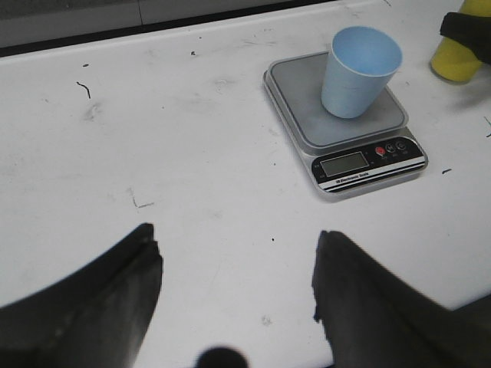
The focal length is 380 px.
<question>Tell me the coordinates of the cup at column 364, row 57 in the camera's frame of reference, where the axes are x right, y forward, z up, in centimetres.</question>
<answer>(13.5, 43.4, 12.6)</answer>
